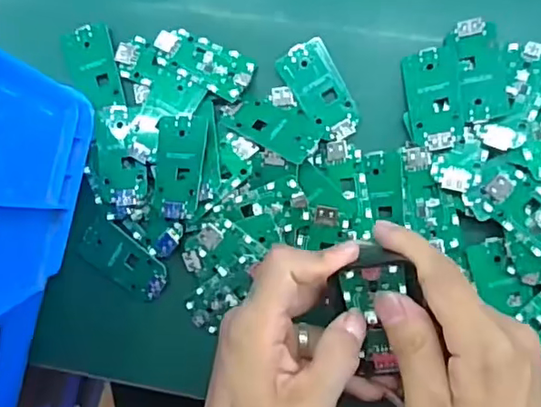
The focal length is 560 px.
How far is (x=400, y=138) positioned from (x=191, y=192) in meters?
0.132

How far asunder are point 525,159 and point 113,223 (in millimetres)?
254

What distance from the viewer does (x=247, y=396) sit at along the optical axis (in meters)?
0.258

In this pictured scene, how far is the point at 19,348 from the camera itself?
0.356m

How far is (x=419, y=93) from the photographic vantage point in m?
0.338

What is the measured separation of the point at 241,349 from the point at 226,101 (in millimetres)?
159

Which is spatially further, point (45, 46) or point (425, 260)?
point (45, 46)

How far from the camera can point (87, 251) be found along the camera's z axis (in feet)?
1.213

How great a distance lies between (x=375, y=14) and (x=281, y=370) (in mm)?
230

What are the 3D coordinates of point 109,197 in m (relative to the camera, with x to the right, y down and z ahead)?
(-0.103, -0.004, 0.354)

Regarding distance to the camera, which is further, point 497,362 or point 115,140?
point 115,140

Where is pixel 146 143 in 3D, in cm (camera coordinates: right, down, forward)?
(-7.8, -3.8, 35.1)

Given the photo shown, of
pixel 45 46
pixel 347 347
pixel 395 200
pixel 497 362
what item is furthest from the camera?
pixel 45 46

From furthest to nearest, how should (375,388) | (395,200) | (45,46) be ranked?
(45,46), (395,200), (375,388)

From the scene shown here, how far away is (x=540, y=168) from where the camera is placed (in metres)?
0.315

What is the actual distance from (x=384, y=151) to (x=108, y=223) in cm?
18.2

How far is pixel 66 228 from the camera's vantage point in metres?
0.357

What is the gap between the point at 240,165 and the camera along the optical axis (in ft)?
1.134

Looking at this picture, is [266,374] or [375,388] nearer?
[266,374]

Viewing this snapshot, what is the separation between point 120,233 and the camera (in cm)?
36.2

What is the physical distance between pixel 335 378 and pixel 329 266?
0.053 meters

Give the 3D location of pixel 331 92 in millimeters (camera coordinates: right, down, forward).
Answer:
(38, -69, 347)

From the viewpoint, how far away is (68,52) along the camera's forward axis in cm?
36.9
